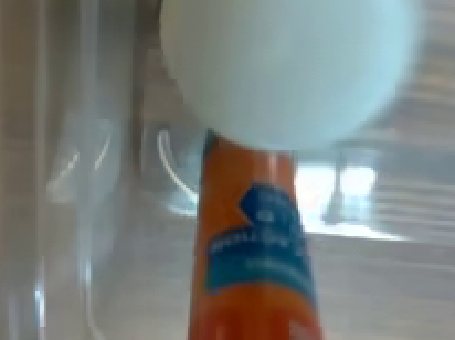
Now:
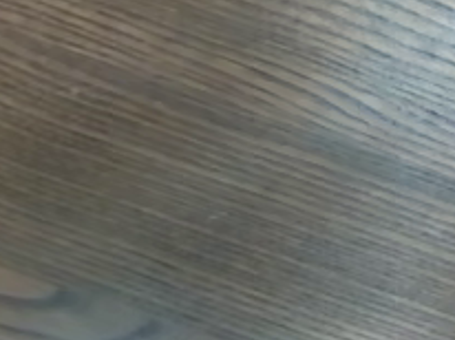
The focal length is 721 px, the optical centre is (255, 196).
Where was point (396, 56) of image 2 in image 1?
out of view
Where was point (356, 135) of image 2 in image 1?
out of view
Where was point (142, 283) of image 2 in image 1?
out of view
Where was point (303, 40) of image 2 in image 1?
out of view
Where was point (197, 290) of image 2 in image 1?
out of view
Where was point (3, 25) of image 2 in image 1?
out of view
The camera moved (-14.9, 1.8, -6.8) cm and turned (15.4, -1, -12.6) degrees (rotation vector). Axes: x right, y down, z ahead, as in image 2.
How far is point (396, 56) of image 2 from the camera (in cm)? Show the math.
In image 1: out of view, so can't triangulate
Depth by eye ≈ 26.4 cm
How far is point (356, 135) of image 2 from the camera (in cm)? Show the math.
In image 1: out of view, so can't triangulate
Depth by eye ≈ 27.0 cm
